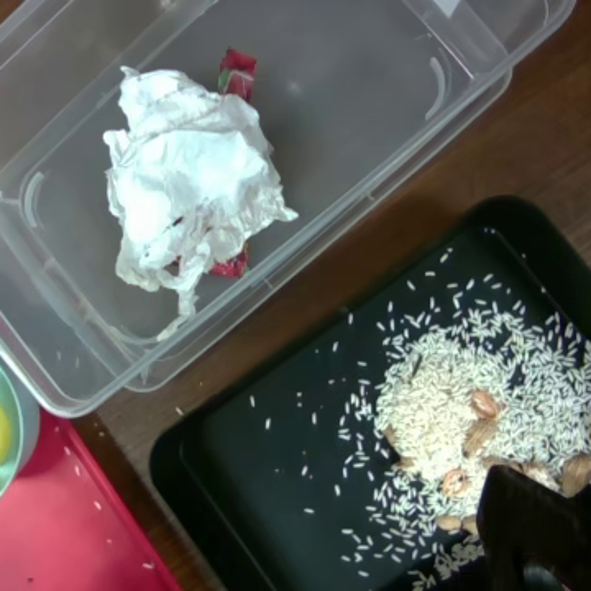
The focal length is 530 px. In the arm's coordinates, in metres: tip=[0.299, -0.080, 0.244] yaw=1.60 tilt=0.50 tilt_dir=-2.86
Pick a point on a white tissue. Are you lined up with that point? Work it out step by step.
White tissue: at (192, 174)
Spot straight below the gripper: (277, 368)
Gap right in the image: about -0.048 m
Gap up in the image: about 0.115 m
Image right, in the arm's axes = (cos(yaw), sin(yaw)) = (cos(1.60), sin(1.60)) = (-0.029, 1.000)
Image up, in the arm's axes = (-sin(yaw), cos(yaw)) = (-1.000, -0.029)
Move = gap right * image right + gap up * image up = -0.048 * (-0.029, 1.000) + 0.115 * (-1.000, -0.029) = (-0.114, -0.051) m
New position = tip + move = (0.299, -0.080) + (-0.114, -0.051) = (0.185, -0.131) m
Distance to move = sqrt((-0.114)^2 + (-0.051)^2) = 0.125 m
Lined up (within 0.02 m)? 0.125 >= 0.02, so no
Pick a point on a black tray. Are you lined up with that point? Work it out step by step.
Black tray: at (237, 493)
Spot straight below the gripper: (277, 368)
Gap right in the image: about -0.026 m
Gap up in the image: about -0.082 m
Image right, in the arm's axes = (cos(yaw), sin(yaw)) = (cos(1.60), sin(1.60)) = (-0.029, 1.000)
Image up, in the arm's axes = (-sin(yaw), cos(yaw)) = (-1.000, -0.029)
Move = gap right * image right + gap up * image up = -0.026 * (-0.029, 1.000) + (-0.082) * (-1.000, -0.029) = (0.083, -0.024) m
New position = tip + move = (0.299, -0.080) + (0.083, -0.024) = (0.382, -0.104) m
Distance to move = sqrt(0.083^2 + (-0.024)^2) = 0.086 m
Lined up (within 0.02 m)? 0.086 >= 0.02, so no
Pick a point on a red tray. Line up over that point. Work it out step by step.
Red tray: at (58, 539)
Spot straight below the gripper: (277, 368)
Gap right in the image: about -0.151 m
Gap up in the image: about -0.121 m
Image right, in the arm's axes = (cos(yaw), sin(yaw)) = (cos(1.60), sin(1.60)) = (-0.029, 1.000)
Image up, in the arm's axes = (-sin(yaw), cos(yaw)) = (-1.000, -0.029)
Move = gap right * image right + gap up * image up = -0.151 * (-0.029, 1.000) + (-0.121) * (-1.000, -0.029) = (0.125, -0.147) m
New position = tip + move = (0.299, -0.080) + (0.125, -0.147) = (0.424, -0.227) m
Distance to move = sqrt(0.125^2 + (-0.147)^2) = 0.193 m
Already lined up (within 0.02 m)? 0.193 >= 0.02, so no
